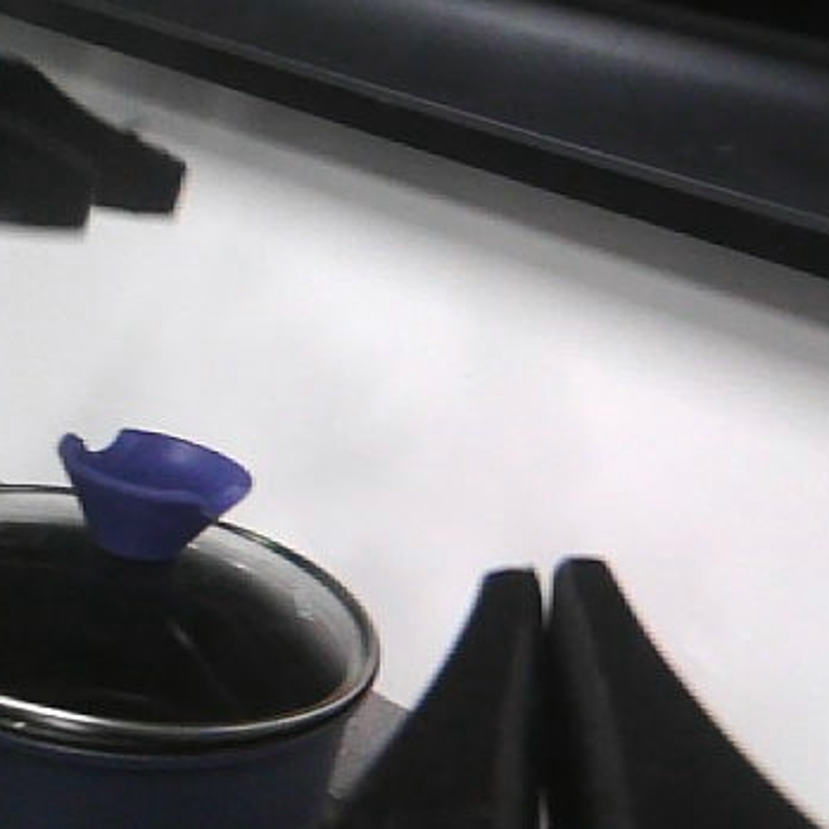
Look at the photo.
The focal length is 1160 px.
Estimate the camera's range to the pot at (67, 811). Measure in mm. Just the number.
310
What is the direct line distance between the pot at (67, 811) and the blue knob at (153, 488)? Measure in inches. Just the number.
4.2
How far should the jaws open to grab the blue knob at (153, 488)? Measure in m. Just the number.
0.051
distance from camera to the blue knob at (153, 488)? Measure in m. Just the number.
0.386
